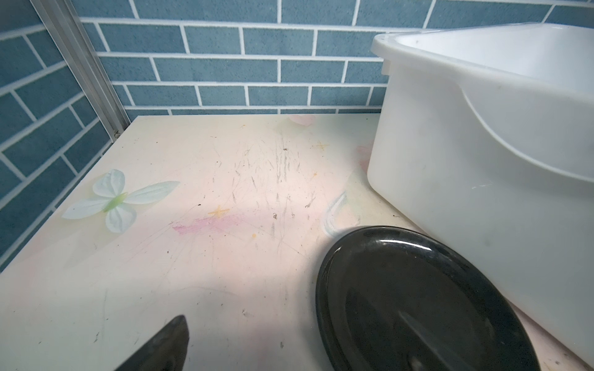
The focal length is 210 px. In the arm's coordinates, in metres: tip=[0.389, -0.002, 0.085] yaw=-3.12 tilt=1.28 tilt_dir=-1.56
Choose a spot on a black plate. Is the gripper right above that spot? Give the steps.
Black plate: at (403, 327)
Where the gripper would land: (282, 364)
Error right in the image: about 0.046 m
Error up in the image: about -0.006 m, after correcting for the viewing angle (in raw pixels, the point is above the landing spot)
Image right, in the arm's axes = (cos(yaw), sin(yaw)) = (cos(-3.12), sin(-3.12)) = (-1.000, -0.022)
Image up, in the arm's axes = (-sin(yaw), cos(yaw)) = (0.022, -1.000)
Move = error right * image right + error up * image up = 0.046 * (-1.000, -0.022) + (-0.006) * (0.022, -1.000) = (-0.046, 0.005) m
Target = tip + move = (0.389, -0.002) + (-0.046, 0.005) = (0.343, 0.003) m
Distance to move = sqrt((-0.046)^2 + 0.005^2) = 0.046 m
Lined up (within 0.02 m)? 0.046 >= 0.02, so no
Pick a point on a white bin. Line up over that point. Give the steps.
White bin: at (481, 164)
Where the gripper would land: (282, 364)
Error right in the image: about 0.139 m
Error up in the image: about 0.091 m
Image right, in the arm's axes = (cos(yaw), sin(yaw)) = (cos(-3.12), sin(-3.12)) = (-1.000, -0.022)
Image up, in the arm's axes = (-sin(yaw), cos(yaw)) = (0.022, -1.000)
Move = error right * image right + error up * image up = 0.139 * (-1.000, -0.022) + 0.091 * (0.022, -1.000) = (-0.137, -0.094) m
Target = tip + move = (0.389, -0.002) + (-0.137, -0.094) = (0.252, -0.096) m
Distance to move = sqrt((-0.137)^2 + (-0.094)^2) = 0.166 m
Lined up before moving (within 0.02 m)? 0.166 >= 0.02, so no
